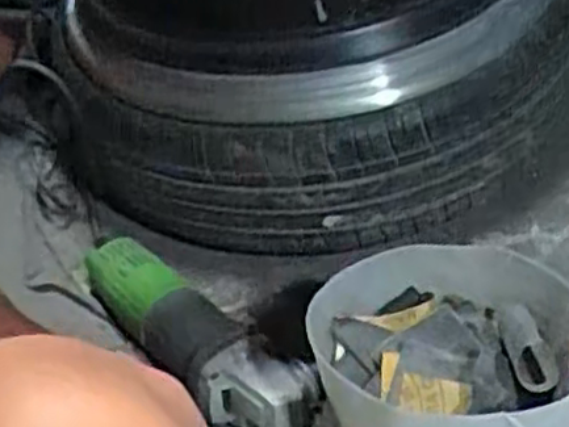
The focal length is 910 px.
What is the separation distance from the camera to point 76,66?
884mm

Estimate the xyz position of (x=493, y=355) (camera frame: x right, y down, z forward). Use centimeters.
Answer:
(13.5, 9.1, 58.2)

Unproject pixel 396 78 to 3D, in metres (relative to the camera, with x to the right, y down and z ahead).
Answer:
(0.089, -0.108, 0.730)

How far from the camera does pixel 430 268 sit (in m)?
0.613

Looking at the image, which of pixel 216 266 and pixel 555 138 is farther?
pixel 216 266

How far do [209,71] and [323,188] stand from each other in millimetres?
136

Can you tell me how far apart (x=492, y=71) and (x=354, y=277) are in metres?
0.234

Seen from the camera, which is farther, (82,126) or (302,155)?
(82,126)

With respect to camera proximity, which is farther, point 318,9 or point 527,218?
point 527,218

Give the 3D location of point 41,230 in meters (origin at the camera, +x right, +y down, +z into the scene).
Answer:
(-0.254, 0.018, 0.968)

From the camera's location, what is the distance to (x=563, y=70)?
2.684 feet

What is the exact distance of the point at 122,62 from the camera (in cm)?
82.2

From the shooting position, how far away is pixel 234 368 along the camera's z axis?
2.233ft

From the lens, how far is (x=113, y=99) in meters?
0.857

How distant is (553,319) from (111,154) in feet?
1.578

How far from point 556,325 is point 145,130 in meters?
0.411

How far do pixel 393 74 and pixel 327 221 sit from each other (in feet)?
0.461

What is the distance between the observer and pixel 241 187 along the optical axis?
2.543 feet

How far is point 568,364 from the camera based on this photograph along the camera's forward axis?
1.820ft

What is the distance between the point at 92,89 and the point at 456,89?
35.4 centimetres

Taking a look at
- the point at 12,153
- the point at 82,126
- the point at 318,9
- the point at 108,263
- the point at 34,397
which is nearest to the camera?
the point at 34,397

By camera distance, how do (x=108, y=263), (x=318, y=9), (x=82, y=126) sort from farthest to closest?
(x=82, y=126) > (x=108, y=263) > (x=318, y=9)

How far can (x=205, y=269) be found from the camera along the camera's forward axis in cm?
90.8
